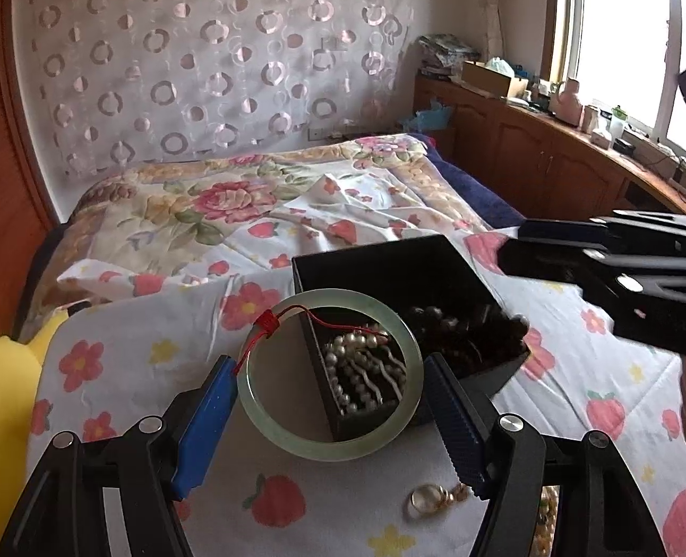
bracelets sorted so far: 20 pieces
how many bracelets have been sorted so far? 20 pieces have been sorted so far.
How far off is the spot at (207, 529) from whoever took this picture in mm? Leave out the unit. 139
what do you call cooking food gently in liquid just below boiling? simmering
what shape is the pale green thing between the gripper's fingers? it's a round ring shape.
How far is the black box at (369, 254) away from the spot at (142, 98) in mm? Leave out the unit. 1858
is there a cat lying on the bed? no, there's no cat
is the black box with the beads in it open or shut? the black box is open.
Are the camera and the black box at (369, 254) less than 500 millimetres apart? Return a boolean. true
